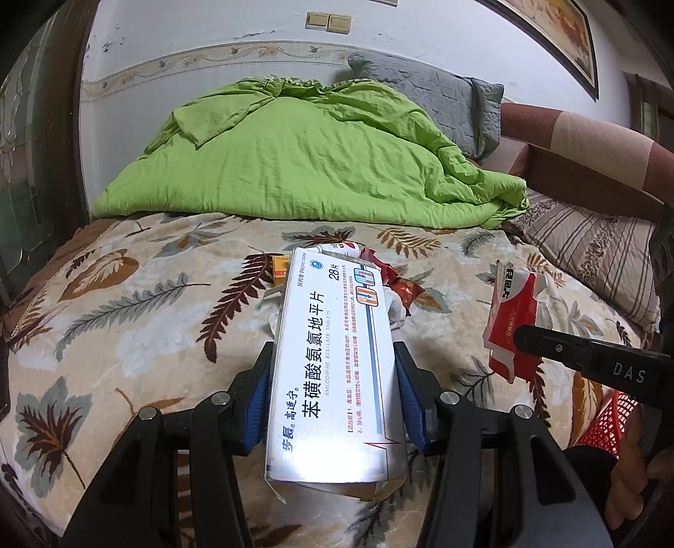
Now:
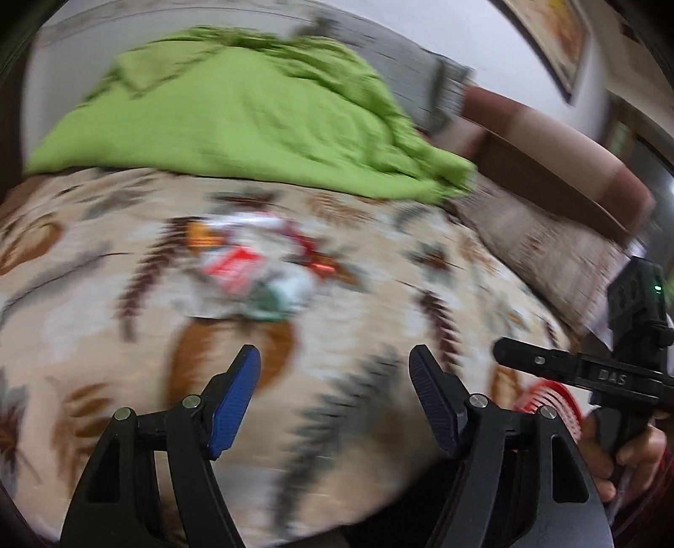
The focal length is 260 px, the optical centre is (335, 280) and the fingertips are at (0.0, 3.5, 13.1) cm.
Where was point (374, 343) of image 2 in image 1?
[464, 358]
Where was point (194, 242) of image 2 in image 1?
[277, 273]
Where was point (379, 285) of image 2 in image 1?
[460, 305]
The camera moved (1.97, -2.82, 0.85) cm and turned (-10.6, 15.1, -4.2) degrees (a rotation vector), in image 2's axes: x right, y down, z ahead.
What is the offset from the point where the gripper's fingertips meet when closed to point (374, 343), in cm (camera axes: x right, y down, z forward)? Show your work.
Same point in image 1: (464, 358)
Lens distortion: too large to triangulate
Estimated depth: about 27.8 cm
Right of the camera: about 4.3 cm
Down from the camera: about 6.9 cm
Offset = (right, down, depth) - fingertips = (4.3, 6.9, 27.8) - (0.0, 3.5, 13.1) = (4.3, 3.4, 14.7) cm
Between the fingers? no
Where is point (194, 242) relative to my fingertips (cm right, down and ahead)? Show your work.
Same point in image 1: (277, 273)
Lens distortion: too large to triangulate
Estimated depth: about 28.3 cm
Right of the camera: about -17.4 cm
Down from the camera: about -4.7 cm
Offset = (right, down, depth) - fingertips = (-17.4, -4.7, 28.3) - (0.0, 3.5, 13.1) = (-17.4, -8.2, 15.2) cm
Between the fingers? no
